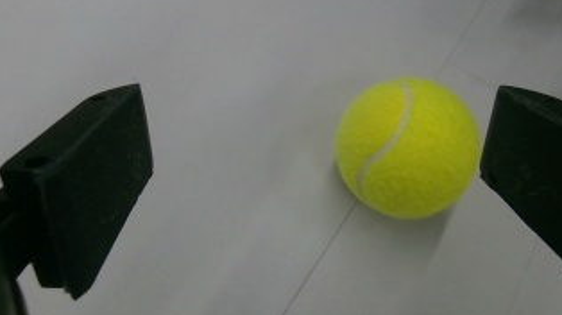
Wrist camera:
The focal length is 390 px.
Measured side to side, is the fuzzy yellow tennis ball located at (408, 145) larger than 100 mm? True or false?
False.
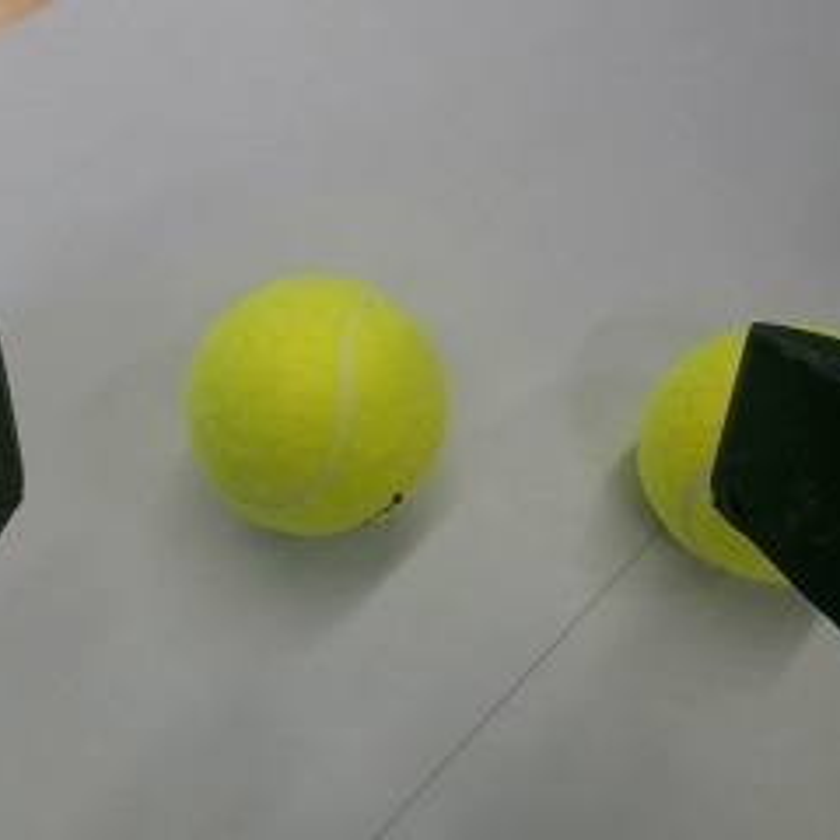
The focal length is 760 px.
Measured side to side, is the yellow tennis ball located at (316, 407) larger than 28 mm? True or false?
True.
